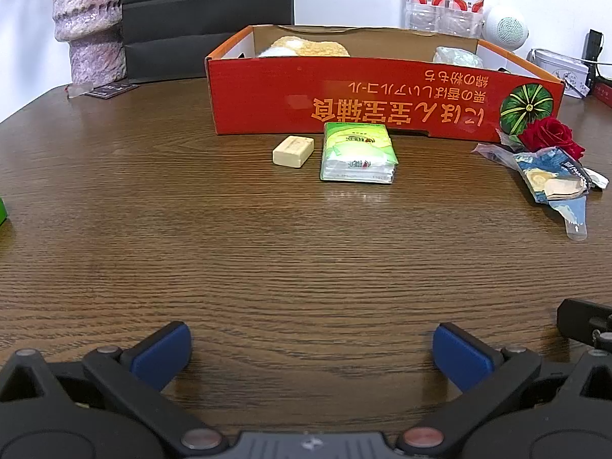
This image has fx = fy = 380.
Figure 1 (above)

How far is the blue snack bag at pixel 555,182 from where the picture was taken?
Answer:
23.5 cm, roughly.
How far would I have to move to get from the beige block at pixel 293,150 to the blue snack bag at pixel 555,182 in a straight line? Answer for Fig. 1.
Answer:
They're about 19.3 cm apart.
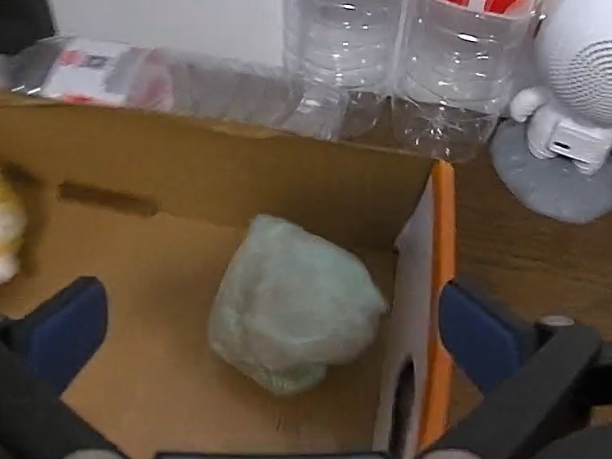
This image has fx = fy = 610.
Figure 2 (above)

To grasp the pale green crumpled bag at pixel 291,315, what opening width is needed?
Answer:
My estimate is 6.3 cm.
